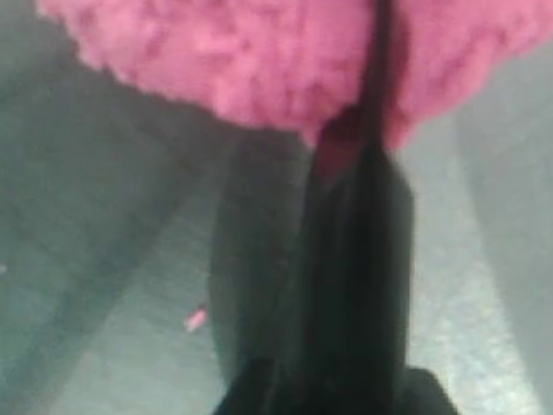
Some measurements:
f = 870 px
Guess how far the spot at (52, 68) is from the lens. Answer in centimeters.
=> 10.4
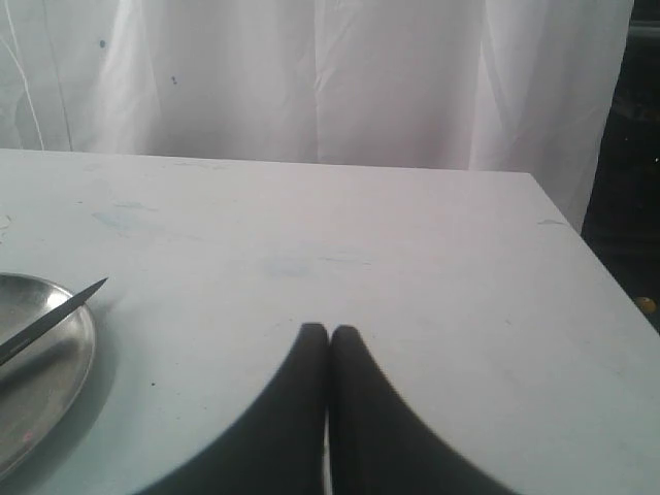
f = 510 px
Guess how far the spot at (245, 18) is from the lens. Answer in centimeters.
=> 69.2
